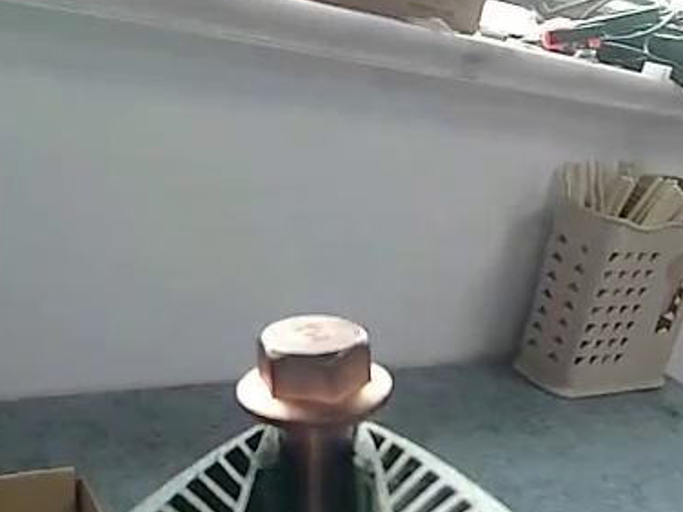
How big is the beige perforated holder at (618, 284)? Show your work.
True size: about 15.5 cm
Opposite edges: (590, 394), (636, 225)
Apparent size = sqrt((636 - 590)^2 + (394 - 225)^2) = 175 px
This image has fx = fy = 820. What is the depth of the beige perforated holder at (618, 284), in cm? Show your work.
Depth = focal length * true size / apparent size = 820 * 15.5 / 175 = 72.6 cm
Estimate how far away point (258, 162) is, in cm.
53.4
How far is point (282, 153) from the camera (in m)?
0.540
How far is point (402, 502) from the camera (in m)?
0.107
